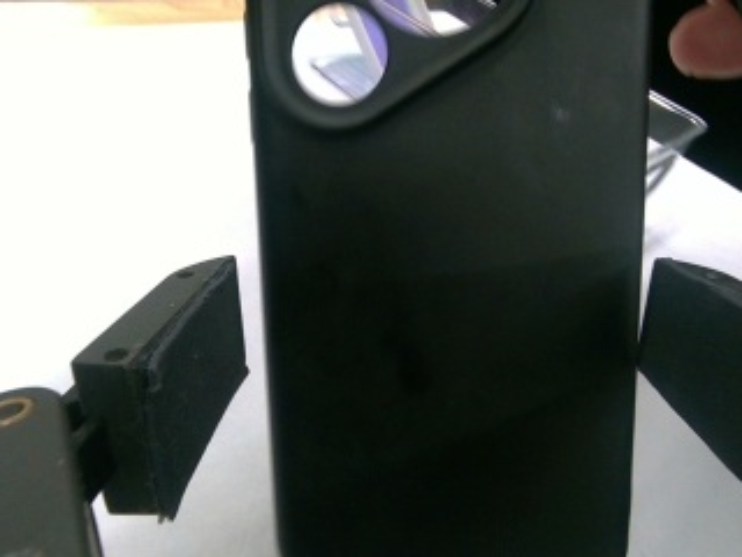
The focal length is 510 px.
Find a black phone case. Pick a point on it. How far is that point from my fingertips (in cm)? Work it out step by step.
Where the fingertips would meet: at (434, 287), depth ≈ 11.2 cm
Black phone case: at (453, 191), depth ≈ 8.7 cm
Ahead = object depth − fingertip depth = 8.7 − 11.2 = -2.5 cm
Right of the fingertips ≈ 0.1 cm
Down from the fingertips ≈ -1.7 cm
Straight-line distance = √(ahead² + right² + down²) = √((-2.5)² + 0.1² + (-1.7)²) = 3.0 cm
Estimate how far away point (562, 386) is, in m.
0.09
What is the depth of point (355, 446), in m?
0.09
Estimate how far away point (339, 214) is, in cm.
8.6
